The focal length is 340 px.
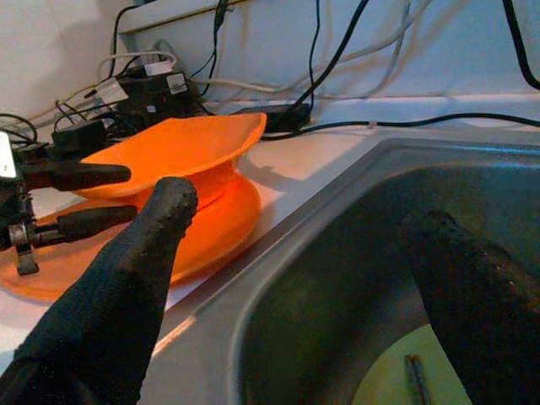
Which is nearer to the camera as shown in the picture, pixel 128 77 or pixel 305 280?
pixel 305 280

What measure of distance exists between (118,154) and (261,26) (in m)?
0.31

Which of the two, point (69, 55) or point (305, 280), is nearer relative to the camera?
point (305, 280)

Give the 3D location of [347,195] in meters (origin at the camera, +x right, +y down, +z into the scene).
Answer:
(0.075, -0.004, 0.328)

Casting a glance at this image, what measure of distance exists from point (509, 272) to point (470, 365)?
2.2 cm

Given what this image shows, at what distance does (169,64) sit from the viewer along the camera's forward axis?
65.7 centimetres

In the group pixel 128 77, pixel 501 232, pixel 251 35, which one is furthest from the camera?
pixel 128 77

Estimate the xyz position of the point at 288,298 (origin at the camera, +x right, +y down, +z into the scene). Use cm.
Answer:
(1.4, 7.5, 25.4)

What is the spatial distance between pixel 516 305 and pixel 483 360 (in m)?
0.01

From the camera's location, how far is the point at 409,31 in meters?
0.41

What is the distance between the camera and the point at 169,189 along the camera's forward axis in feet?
0.31

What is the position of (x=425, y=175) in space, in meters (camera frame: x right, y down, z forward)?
(0.163, -0.024, 0.354)

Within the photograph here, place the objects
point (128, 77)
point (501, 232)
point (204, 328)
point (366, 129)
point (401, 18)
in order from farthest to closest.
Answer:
point (128, 77) → point (366, 129) → point (401, 18) → point (501, 232) → point (204, 328)

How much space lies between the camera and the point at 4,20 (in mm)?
631

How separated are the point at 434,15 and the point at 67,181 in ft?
1.38

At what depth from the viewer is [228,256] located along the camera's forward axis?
26.1cm

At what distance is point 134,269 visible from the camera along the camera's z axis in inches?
2.66

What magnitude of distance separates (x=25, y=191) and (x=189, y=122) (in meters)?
0.19

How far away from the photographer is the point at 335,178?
363mm

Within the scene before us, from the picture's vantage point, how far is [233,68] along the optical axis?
0.61 meters

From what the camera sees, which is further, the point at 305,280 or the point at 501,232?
the point at 501,232

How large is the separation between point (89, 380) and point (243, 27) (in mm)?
592

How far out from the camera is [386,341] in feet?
1.16
